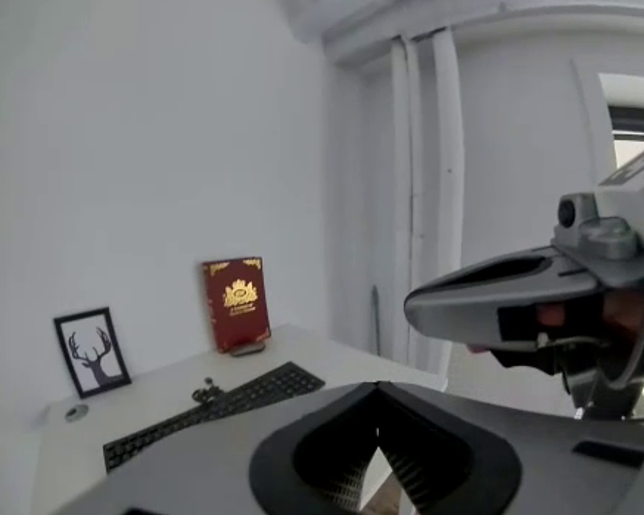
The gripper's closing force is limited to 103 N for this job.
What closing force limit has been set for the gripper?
The gripper's closing force limit is 103 N.
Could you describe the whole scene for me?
A white desk stands against a plain pale wall, with a black keyboard, a framed picture of a deer with antlers and an upright dark red book with gold decoration on it. White pipes run up the wall to the right of the desk. Grey and black gripper parts fill the bottom of the view, and another grey device reaches in from the right.
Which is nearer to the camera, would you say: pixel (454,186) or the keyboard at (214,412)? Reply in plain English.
Out of pixel (454,186) and the keyboard at (214,412), closest to the camera is the keyboard at (214,412).
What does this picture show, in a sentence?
It shows a wrist or gripper camera's view of a white desk holding a keyboard, a framed deer picture and an ornate red book, with grey gripper parts in the foreground.
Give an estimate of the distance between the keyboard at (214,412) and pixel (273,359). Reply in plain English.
In the real scene, the keyboard at (214,412) and pixel (273,359) are separated by 23.3 centimeters, point to point.
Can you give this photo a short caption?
A gripper's view of a tidy white desk beside white wall pipes.
